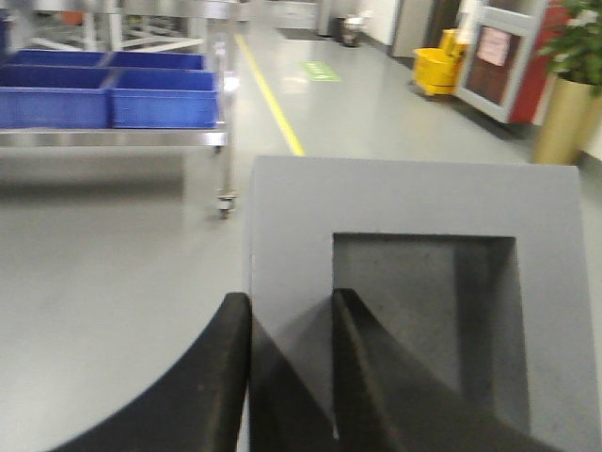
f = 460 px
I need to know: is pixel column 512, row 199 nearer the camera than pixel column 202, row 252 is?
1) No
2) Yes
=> 2
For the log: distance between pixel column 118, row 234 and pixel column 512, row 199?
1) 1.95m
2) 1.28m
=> 1
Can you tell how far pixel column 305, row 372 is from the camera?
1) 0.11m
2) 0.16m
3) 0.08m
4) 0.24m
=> 1
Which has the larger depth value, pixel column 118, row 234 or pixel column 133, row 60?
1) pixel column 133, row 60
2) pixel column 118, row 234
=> 1
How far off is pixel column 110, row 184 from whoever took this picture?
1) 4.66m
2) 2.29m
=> 2
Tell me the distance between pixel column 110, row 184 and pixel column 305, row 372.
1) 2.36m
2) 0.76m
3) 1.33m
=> 1
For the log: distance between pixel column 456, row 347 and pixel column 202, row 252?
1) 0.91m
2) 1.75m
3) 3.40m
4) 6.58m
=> 2
